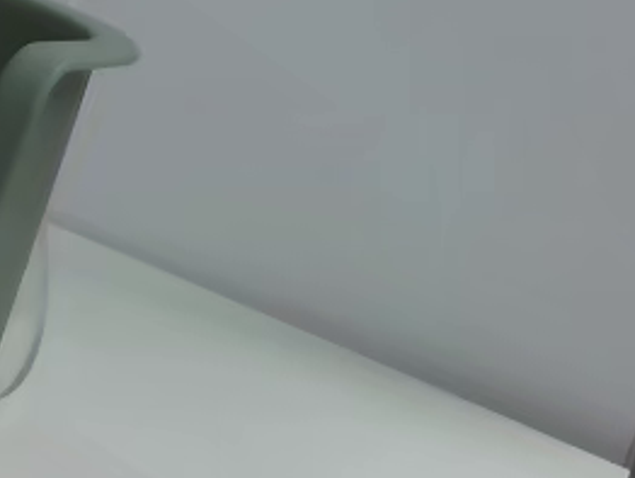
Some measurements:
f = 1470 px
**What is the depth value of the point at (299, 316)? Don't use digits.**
eighty-five centimetres

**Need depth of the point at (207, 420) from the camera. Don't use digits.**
sixty-four centimetres

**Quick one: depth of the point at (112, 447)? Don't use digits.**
fifty-eight centimetres

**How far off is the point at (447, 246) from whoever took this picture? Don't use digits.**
eighty-two centimetres

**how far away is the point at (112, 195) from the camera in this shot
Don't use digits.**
eighty-six centimetres

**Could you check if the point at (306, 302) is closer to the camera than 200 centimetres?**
yep

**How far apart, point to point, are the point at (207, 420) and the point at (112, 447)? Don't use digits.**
seven centimetres

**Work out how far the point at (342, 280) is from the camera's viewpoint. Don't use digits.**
eighty-four centimetres

